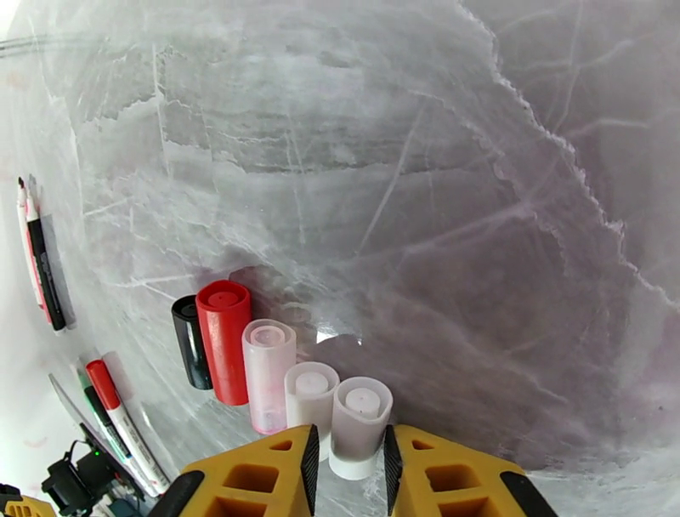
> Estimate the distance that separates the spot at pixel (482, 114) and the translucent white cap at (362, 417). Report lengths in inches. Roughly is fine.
That's roughly 3 inches.
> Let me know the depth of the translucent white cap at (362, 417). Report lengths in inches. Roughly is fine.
About 3 inches.
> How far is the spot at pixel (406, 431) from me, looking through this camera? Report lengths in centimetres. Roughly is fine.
It's 8 centimetres away.
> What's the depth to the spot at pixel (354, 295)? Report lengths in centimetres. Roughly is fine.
Around 9 centimetres.
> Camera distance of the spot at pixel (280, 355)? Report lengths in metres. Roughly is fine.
Close to 0.09 metres.
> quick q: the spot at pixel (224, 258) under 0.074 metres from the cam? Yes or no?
no
